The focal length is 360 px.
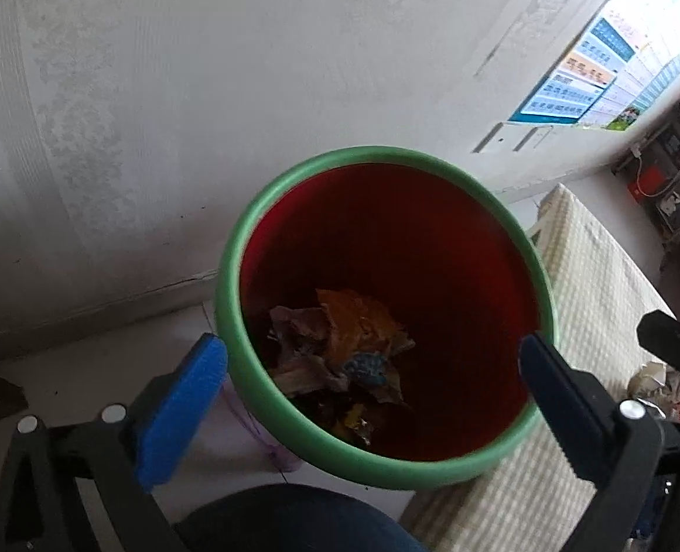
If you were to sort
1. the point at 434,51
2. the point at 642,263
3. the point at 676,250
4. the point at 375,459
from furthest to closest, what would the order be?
the point at 676,250 > the point at 642,263 > the point at 434,51 > the point at 375,459

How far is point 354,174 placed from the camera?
0.281 m

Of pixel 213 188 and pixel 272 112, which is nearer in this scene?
pixel 272 112

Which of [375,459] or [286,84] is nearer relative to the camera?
[375,459]

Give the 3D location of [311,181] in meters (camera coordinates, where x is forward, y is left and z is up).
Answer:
(0.262, 0.022, 0.070)

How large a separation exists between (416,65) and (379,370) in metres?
0.343

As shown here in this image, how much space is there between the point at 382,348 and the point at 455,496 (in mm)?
194

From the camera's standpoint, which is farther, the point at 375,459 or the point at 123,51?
the point at 123,51

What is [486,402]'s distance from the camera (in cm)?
27.2

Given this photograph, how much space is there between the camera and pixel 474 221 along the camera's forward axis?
0.971ft

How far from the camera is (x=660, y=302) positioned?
414 millimetres

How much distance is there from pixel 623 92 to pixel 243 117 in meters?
1.101

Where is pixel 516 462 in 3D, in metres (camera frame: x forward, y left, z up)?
(0.218, -0.125, -0.143)

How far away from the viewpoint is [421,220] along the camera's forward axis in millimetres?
323

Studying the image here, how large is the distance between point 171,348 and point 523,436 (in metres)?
0.590

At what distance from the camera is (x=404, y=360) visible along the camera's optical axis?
17.01 inches

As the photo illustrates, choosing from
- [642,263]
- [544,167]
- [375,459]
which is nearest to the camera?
[375,459]

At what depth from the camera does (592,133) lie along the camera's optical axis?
3.062ft

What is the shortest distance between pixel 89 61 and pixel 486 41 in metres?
0.438

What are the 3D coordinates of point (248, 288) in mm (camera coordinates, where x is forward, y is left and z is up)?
(276, 71, -10)

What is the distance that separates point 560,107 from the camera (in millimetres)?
637

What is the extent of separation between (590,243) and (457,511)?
38.0cm

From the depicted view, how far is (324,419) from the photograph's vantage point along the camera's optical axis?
367 mm
